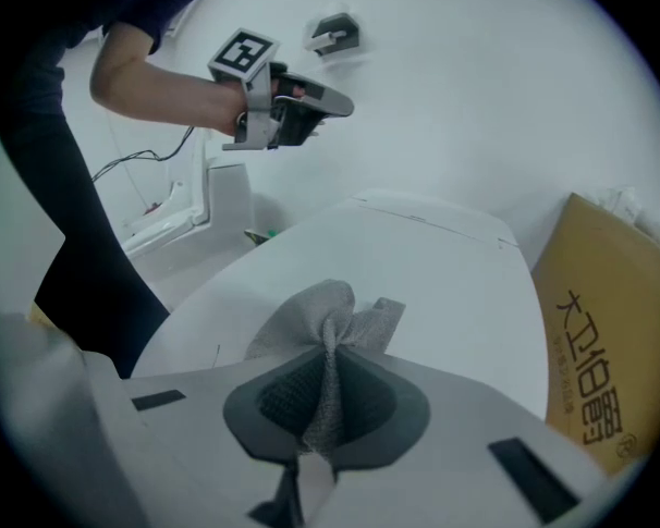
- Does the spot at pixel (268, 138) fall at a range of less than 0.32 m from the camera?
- Yep.
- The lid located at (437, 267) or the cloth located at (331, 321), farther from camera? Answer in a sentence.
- Looking at the lid located at (437, 267) and the cloth located at (331, 321), the one further back is the lid.
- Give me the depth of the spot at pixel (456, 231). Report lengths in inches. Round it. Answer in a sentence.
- Along the camera's viewing axis, the spot at pixel (456, 231) is 10 in out.
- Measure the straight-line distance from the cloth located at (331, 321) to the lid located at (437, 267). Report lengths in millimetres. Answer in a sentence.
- The segment joining the cloth located at (331, 321) and the lid located at (437, 267) has a length of 163 mm.
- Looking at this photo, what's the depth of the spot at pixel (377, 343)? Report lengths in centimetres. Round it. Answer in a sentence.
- The distance between the lens and the spot at pixel (377, 343) is 12 cm.
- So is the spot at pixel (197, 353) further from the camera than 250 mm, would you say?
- Nope.
